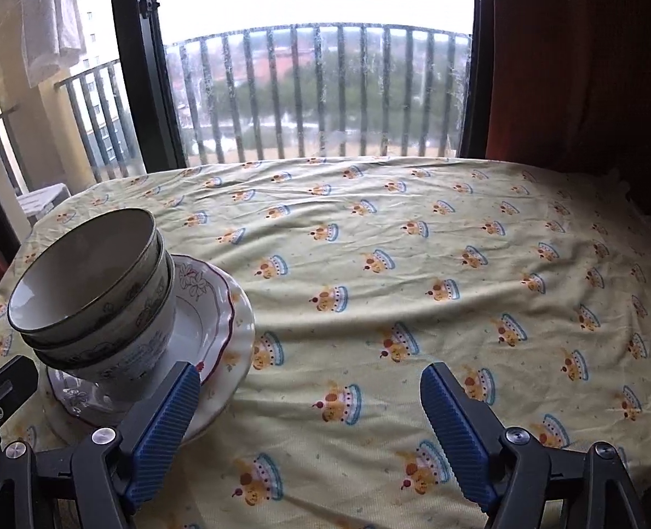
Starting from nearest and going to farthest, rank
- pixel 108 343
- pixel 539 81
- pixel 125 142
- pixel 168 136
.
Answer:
1. pixel 108 343
2. pixel 539 81
3. pixel 168 136
4. pixel 125 142

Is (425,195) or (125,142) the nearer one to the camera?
(425,195)

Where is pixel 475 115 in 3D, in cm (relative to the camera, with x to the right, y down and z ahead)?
(36.0, -35.6, 69.4)

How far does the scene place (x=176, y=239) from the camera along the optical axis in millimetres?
420

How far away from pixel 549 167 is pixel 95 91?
8.749ft

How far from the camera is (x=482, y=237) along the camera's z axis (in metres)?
0.412

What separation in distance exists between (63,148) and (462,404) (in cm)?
284.3

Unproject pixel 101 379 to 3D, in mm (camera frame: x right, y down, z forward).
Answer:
(-146, 74, 176)

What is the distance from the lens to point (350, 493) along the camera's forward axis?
190mm

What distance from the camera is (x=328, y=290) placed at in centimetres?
34.2

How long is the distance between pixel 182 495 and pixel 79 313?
0.483 feet

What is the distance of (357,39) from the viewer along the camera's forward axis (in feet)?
2.047

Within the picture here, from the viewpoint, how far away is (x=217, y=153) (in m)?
0.794

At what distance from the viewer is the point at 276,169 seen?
1.873ft

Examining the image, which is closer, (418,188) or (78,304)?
(78,304)

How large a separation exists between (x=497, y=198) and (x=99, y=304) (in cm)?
54.6

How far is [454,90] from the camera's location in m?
0.688

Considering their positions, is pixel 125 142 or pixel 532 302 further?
pixel 125 142

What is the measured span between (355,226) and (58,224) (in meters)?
0.519

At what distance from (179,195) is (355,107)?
453mm

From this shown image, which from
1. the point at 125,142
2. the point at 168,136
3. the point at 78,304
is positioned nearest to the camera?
the point at 78,304

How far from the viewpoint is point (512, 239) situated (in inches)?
16.10

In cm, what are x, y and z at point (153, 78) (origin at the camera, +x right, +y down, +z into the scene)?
(-37.8, -42.3, 60.2)
